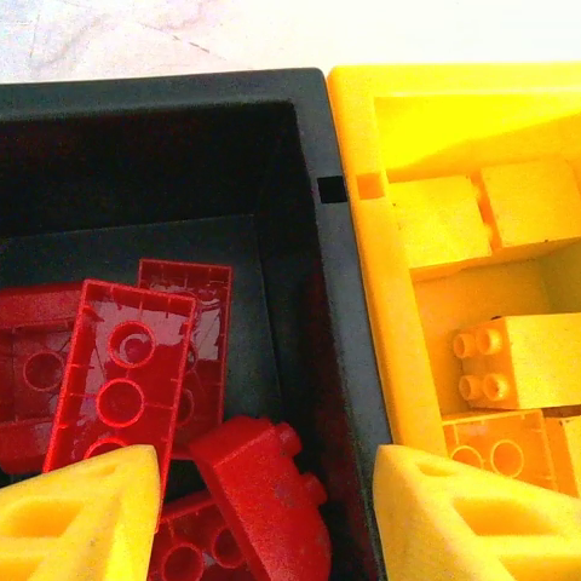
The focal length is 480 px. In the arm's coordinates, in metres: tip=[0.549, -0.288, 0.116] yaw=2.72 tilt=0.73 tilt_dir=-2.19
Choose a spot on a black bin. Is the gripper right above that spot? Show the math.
Black bin: pixel (18, 184)
Spot straight below the gripper: (247, 459)
Offset right in the picture ~ -0.065 m
Offset up in the picture ~ 0.077 m
Picture right, in the arm's axes = (cos(yaw), sin(yaw)) = (cos(2.72), sin(2.72)) = (-0.912, 0.409)
Picture up, in the arm's axes = (-sin(yaw), cos(yaw)) = (-0.409, -0.912)
Move = offset right * picture right + offset up * picture up = -0.065 * (-0.912, 0.409) + 0.077 * (-0.409, -0.912) = (0.028, -0.097) m
Goal = tip + move = (0.549, -0.288) + (0.028, -0.097) = (0.577, -0.385) m
Distance to move = sqrt(0.028**2 + (-0.097)**2) = 0.101 m
Lined up (within 0.02 m)? 0.101 >= 0.02, so no
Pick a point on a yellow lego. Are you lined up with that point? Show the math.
Yellow lego: pixel (527, 362)
Spot straight below the gripper: (247, 459)
Offset right in the picture ~ 0.100 m
Offset up in the picture ~ 0.027 m
Picture right, in the arm's axes = (cos(yaw), sin(yaw)) = (cos(2.72), sin(2.72)) = (-0.912, 0.409)
Picture up, in the arm's axes = (-sin(yaw), cos(yaw)) = (-0.409, -0.912)
Move = offset right * picture right + offset up * picture up = 0.100 * (-0.912, 0.409) + 0.027 * (-0.409, -0.912) = (-0.102, 0.016) m
Goal = tip + move = (0.549, -0.288) + (-0.102, 0.016) = (0.447, -0.272) m
Distance to move = sqrt((-0.102)**2 + 0.016**2) = 0.103 m
Lined up (within 0.02 m)? 0.103 >= 0.02, so no
